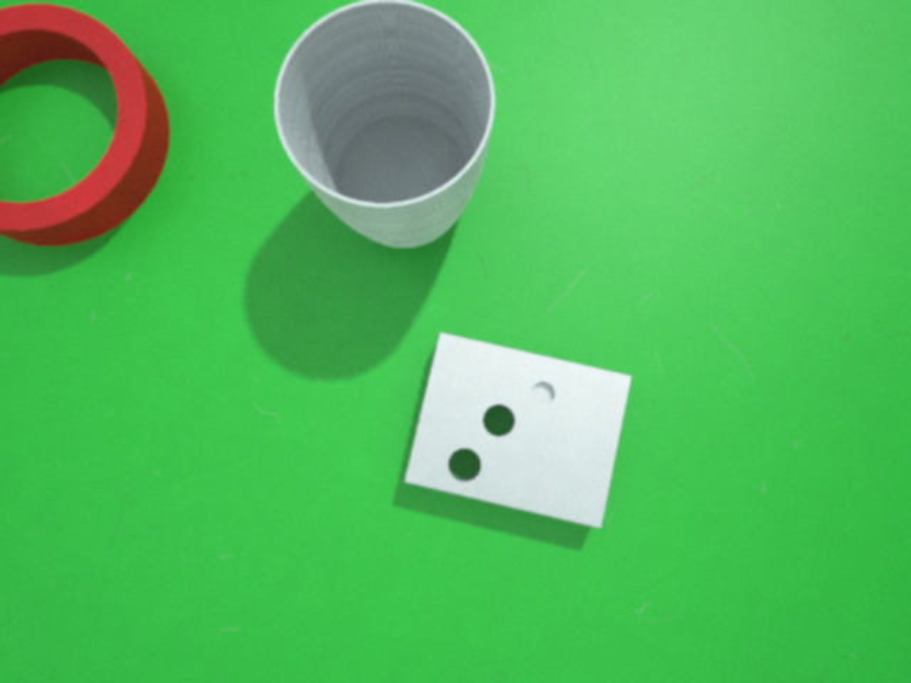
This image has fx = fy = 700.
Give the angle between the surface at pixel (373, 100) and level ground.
81°

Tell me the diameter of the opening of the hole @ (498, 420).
1.3 cm

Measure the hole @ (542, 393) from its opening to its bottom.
0.4 cm

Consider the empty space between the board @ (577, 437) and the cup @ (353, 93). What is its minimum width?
3.8 cm

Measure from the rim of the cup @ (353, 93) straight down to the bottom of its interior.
7.8 cm

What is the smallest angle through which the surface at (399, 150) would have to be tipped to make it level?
0°

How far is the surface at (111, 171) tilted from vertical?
90°

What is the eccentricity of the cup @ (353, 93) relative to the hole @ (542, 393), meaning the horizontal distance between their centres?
10.8 cm

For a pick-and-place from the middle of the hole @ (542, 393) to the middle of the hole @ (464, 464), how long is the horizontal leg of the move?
4.2 cm

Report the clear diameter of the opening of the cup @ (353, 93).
7.0 cm

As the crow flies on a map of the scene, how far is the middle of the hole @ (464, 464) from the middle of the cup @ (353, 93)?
12.2 cm

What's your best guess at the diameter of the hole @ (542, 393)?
0.9 cm

